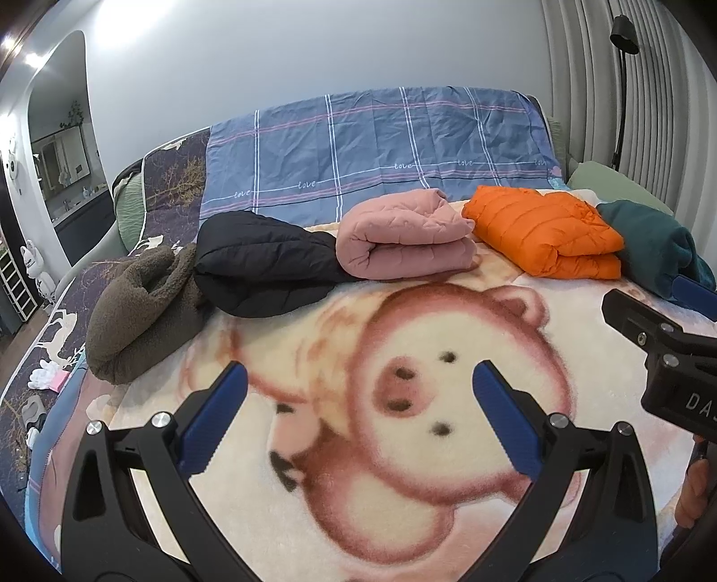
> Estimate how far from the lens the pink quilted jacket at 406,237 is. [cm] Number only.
38.2
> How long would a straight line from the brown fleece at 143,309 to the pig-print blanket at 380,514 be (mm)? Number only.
375
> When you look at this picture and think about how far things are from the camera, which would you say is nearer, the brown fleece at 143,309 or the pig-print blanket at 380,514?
pig-print blanket
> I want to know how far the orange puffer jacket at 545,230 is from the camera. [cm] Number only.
33.4
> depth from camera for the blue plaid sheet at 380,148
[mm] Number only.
966
